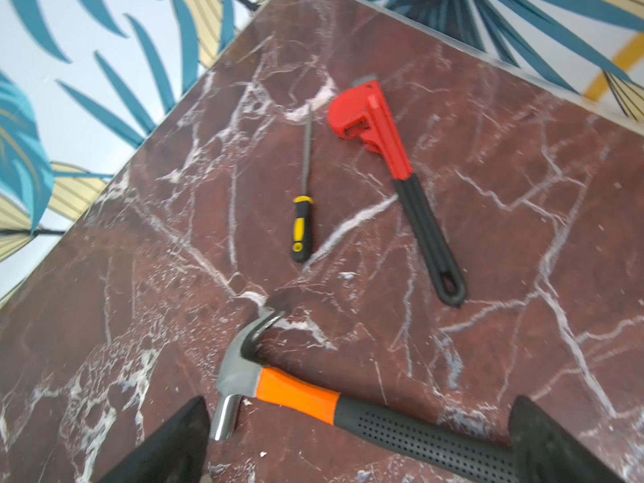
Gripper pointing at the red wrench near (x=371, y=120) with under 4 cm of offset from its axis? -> No
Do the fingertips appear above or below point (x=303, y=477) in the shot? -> Above
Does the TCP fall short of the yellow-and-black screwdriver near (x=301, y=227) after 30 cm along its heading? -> No
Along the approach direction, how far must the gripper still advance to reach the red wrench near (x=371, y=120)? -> 235 mm
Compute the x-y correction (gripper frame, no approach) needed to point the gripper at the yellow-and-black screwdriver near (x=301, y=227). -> Left 54 mm, down 28 mm
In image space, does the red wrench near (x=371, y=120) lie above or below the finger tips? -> Above
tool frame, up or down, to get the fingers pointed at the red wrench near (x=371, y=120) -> Up
